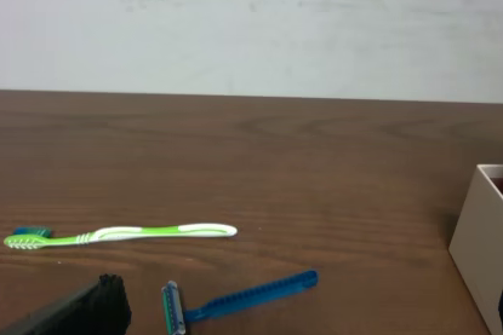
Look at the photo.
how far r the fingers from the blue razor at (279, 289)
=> 22.0 cm.
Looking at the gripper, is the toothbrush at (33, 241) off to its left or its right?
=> Left.
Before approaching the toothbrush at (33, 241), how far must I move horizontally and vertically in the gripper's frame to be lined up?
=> Left by 22.7 cm, down by 13.8 cm.
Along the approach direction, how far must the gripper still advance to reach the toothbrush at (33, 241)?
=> 18.9 cm.
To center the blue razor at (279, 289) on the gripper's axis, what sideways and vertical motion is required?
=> Left by 1.9 cm, down by 15.5 cm.
